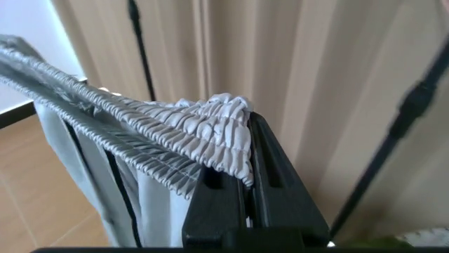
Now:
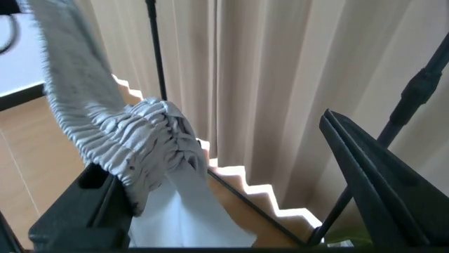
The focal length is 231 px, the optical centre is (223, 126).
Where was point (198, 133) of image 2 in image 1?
hidden
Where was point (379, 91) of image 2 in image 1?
[373, 96]
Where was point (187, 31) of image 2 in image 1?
[174, 45]
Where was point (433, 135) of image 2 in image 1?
[430, 138]
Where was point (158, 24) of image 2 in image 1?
[145, 38]
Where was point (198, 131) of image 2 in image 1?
hidden
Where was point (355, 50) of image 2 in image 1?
[346, 57]
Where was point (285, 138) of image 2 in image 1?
[282, 145]
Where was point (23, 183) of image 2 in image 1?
[16, 209]
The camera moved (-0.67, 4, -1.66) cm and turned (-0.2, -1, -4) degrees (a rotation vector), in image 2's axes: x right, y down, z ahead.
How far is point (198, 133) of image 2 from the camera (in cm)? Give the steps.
Same point in image 1: hidden, so can't triangulate
Depth ≈ 115.1 cm
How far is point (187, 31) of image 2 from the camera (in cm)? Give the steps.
Same point in image 1: (174, 45)
Lens distortion: small
Corrected for the turn = (174, 45) rotated by (0.2, 1, 4) degrees = (184, 41)
Shift in y = 41 − 31 = 10 px
Pixels from centre = 41 − 126 = -85 px
Depth = (focal length × move down − pixels from centre × move ahead) / shift = (231 × 4 − (-85) × (-1.66)) / 10 = (924 − 141.1) / 10 = 782.9 / 10 = 78.3 cm
